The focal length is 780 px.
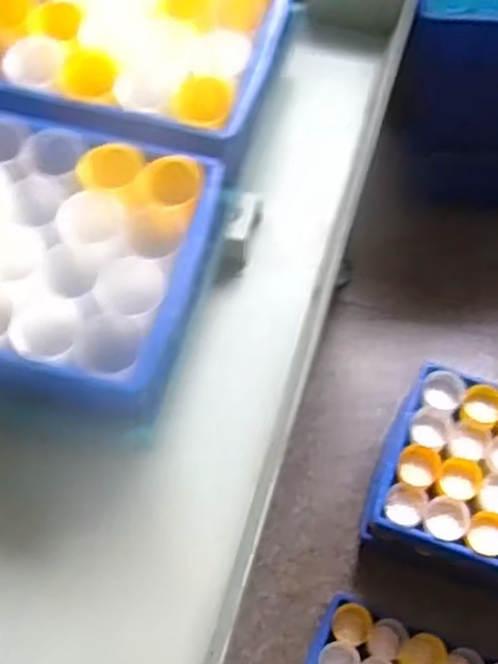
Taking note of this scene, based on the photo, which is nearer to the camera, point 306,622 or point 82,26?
point 82,26

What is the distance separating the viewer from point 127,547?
0.944 meters

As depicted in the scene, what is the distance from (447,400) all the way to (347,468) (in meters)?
0.315

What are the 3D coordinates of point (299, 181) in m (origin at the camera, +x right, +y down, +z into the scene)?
(0.074, -0.215, 1.147)

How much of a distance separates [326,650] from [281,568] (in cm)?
17.5

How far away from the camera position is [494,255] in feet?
5.270

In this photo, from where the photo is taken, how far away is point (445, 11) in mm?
1265

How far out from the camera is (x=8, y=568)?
33.93 inches

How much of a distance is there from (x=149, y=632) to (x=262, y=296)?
1.594ft

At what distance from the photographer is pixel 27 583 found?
2.844ft

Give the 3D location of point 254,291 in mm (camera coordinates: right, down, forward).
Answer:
(9, -56, 1130)

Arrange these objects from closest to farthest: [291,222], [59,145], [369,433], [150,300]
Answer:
[150,300] → [59,145] → [291,222] → [369,433]

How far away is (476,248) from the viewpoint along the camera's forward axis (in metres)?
1.612

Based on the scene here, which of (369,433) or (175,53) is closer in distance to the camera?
(175,53)

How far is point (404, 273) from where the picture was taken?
1.650m

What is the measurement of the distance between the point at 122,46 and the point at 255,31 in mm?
151

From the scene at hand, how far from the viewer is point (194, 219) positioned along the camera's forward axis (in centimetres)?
80.6

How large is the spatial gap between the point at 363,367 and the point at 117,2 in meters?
0.791

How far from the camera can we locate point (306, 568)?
1.311 m

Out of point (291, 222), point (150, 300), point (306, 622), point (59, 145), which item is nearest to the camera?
point (150, 300)

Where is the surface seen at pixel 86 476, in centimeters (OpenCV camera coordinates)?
(-19.0, 17.1, 90.8)

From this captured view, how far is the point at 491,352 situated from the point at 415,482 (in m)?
0.484

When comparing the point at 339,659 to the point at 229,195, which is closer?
the point at 229,195
